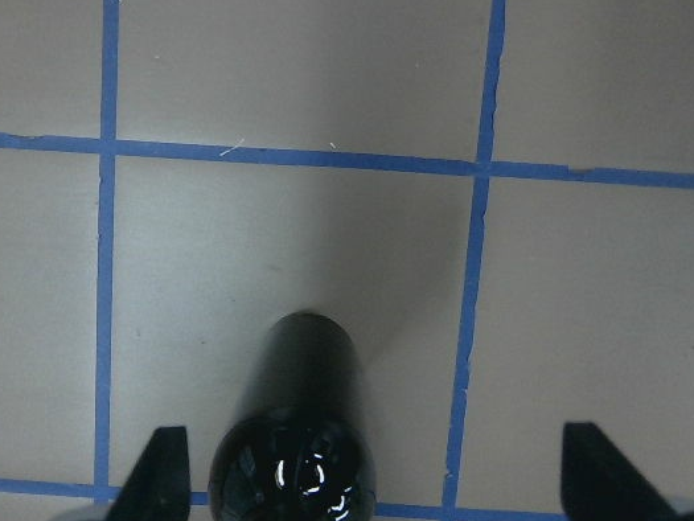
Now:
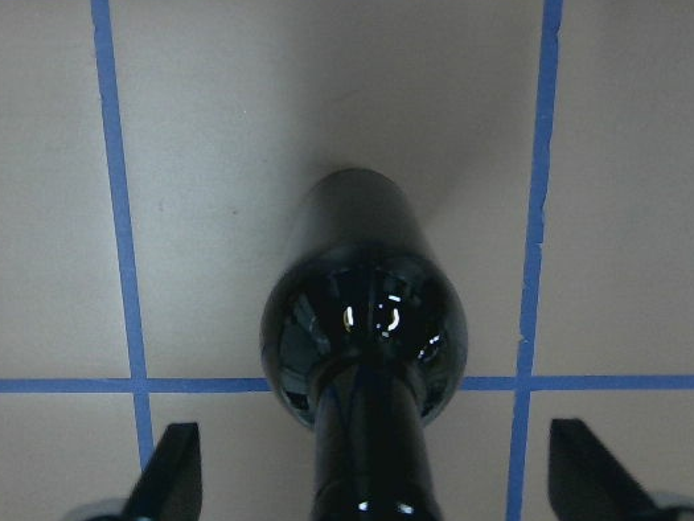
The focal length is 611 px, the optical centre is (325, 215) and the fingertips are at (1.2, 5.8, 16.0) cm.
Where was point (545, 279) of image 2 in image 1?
[469, 421]
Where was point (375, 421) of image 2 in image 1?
out of view
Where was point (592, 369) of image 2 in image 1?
[510, 505]
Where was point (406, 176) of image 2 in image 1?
[353, 323]
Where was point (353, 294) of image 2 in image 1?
[286, 451]
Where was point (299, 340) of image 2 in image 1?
[240, 485]
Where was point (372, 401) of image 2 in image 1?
out of view
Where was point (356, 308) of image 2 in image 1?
[286, 467]
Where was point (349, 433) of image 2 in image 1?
out of view
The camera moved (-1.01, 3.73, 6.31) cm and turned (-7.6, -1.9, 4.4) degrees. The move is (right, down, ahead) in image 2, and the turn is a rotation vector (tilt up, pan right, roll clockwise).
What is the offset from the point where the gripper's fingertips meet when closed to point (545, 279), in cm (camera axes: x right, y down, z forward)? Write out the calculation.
In image 1: (469, 421)
Lens distortion: small
With the camera's turn undone = (469, 421) rotated by (7.6, 1.9, -4.4) degrees = (497, 324)
Disparity in x = 497 - 545 = -48 px
Pixels from centre = 497 - 325 = 172 px
Depth = (focal length * move right - pixels from centre * move ahead) / disparity = (611 * (-1.01) - 172 * 6.31) / (-48) = (-617.11 - 1085.32) / (-48) = -1702.43 / (-48) = 35.5 cm
Right of the camera = (x - centre x) * depth / focal length = (545 - 325) * 35.5 / 611 = 12.8 cm
Down from the camera = (y - centre y) * depth / focal length = (279 - 215) * 35.5 / 611 = 3.7 cm
From the fingertips = (right, down, depth) - fingertips = (12.8, 3.7, 35.5) - (1.2, 5.8, 16.0) = (11.6, -2.1, 19.5) cm
Is that point where the fingertips would close? no
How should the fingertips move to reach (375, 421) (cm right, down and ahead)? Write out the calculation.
In image 1: out of view, so can't triangulate
Depth by eye: about 14.9 cm
Right of the camera = (x - centre x) * depth / focal length = (375 - 325) * 14.9 / 611 = 1.2 cm
Down from the camera = (y - centre y) * depth / focal length = (421 - 215) * 14.9 / 611 = 5.0 cm
From the fingertips = (right, down, depth) - fingertips = (1.2, 5.0, 14.9) - (1.2, 5.8, 16.0) = (0.0, -0.8, -1.1) cm
Is that point where the fingertips would close? yes
